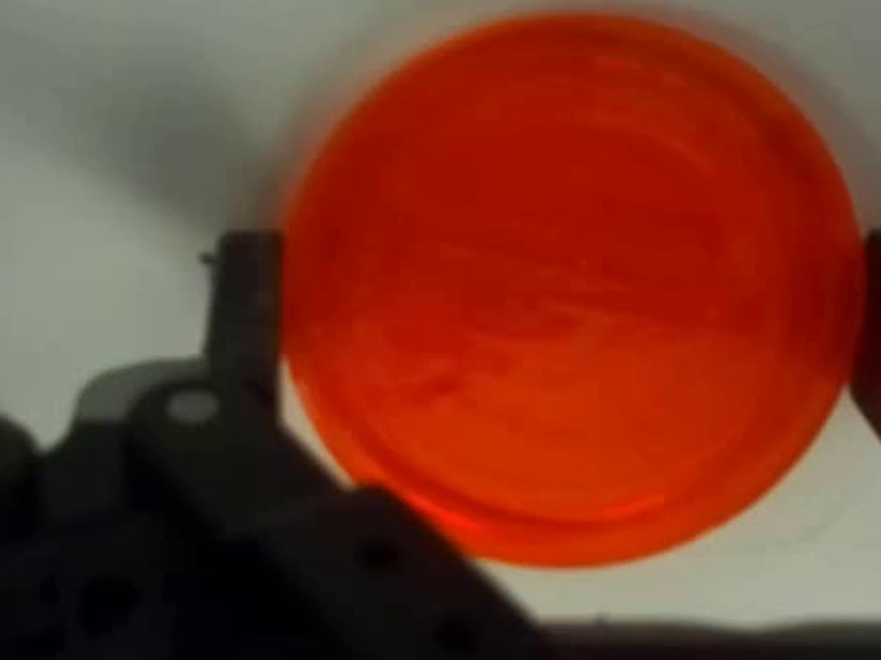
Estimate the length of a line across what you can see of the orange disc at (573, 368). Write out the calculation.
True span ~ 6.3 cm
Edges: (573, 10), (573, 569)
Apparent span = 569 - 10 = 559 px
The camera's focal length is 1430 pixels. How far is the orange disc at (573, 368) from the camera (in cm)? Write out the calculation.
Distance = focal length * true span / apparent span = 1430 * 6.3 / 559 = 16.1 cm
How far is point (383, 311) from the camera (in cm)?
16.2
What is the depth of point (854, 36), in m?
0.162
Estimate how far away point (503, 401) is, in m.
0.162
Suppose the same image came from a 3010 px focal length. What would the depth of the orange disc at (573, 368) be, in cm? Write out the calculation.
Distance = focal length * true span / apparent span = 3010 * 6.3 / 559 = 33.9 cm
